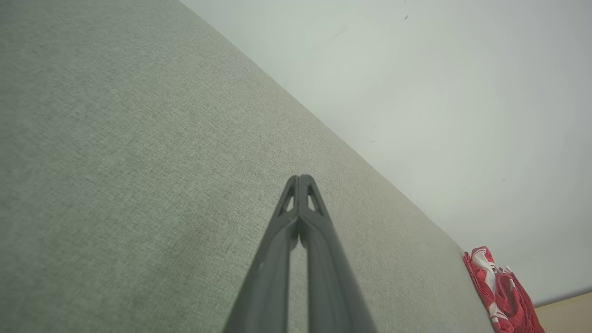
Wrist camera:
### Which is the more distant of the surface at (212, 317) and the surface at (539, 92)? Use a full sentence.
When the surface at (212, 317) and the surface at (539, 92) are compared by camera distance, the farther is the surface at (539, 92).

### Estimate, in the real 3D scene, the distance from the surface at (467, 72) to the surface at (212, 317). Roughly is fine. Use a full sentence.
The real-world distance between the surface at (467, 72) and the surface at (212, 317) is approximately 69 centimetres.

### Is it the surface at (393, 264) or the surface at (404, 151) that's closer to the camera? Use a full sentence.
Of the surface at (393, 264) and the surface at (404, 151), the lower depth value goes to the surface at (393, 264).

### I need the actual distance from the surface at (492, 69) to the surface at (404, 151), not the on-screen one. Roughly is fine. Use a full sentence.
The Euclidean distance from the surface at (492, 69) to the surface at (404, 151) measures 27 centimetres.

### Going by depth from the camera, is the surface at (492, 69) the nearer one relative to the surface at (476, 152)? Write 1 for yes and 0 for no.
1

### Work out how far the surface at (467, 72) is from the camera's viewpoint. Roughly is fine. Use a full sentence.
Relative to the camera, the surface at (467, 72) sits at a depth of 52 centimetres.

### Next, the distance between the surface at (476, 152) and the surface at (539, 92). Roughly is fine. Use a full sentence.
The estimated distance from the surface at (539, 92) to the surface at (476, 152) is 20 centimetres.

